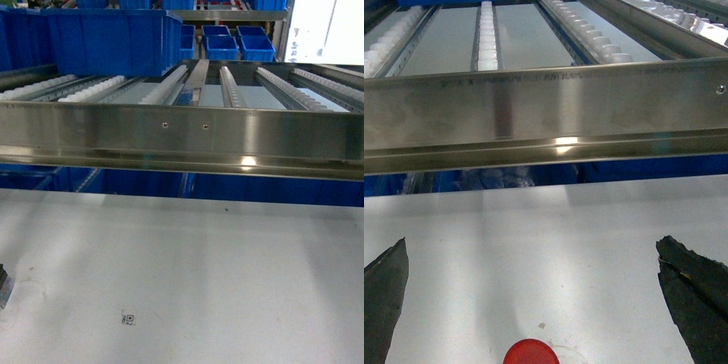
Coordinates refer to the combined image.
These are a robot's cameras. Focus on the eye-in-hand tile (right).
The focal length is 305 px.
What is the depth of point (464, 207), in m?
0.383
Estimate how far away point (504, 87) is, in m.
0.252
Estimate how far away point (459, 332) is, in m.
0.281
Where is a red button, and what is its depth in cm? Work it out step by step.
Location: (530, 353)
Edge pixels: (507, 351), (552, 351)
Span in the image = 552 − 507 = 45 px
Physical span ≈ 3.1 cm
Depth = focal length × physical span ÷ span in the image = 305 × 3.1 ÷ 45 = 21.0 cm
